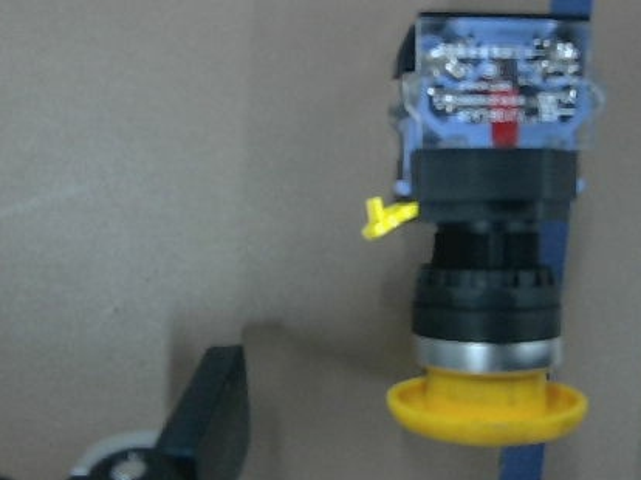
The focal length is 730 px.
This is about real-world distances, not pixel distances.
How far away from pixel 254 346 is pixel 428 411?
4.2 cm

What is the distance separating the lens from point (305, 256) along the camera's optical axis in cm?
15.9

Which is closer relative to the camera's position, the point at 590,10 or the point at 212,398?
the point at 212,398

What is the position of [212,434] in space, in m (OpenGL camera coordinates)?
(-0.018, -0.033, -0.130)

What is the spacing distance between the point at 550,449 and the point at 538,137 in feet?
0.253

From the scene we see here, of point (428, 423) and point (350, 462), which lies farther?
point (350, 462)

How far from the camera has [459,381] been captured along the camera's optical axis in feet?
0.450

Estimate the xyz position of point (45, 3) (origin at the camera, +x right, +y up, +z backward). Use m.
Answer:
(-0.056, 0.049, -0.153)

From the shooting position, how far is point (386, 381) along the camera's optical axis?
0.162m

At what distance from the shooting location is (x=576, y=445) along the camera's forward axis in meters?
0.164

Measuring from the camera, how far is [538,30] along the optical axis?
12.5 centimetres

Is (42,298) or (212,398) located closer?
(212,398)

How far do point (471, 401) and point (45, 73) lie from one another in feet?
0.356

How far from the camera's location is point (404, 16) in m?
0.154

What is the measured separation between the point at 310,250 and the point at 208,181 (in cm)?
2.6

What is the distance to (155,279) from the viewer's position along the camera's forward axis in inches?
6.25

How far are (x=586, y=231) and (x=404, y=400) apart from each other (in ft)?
0.185

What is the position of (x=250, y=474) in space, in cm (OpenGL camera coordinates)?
(-1.5, -5.1, -16.3)

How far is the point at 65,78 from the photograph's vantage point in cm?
15.4

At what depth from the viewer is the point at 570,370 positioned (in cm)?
16.2

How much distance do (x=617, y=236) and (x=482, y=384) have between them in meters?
0.052
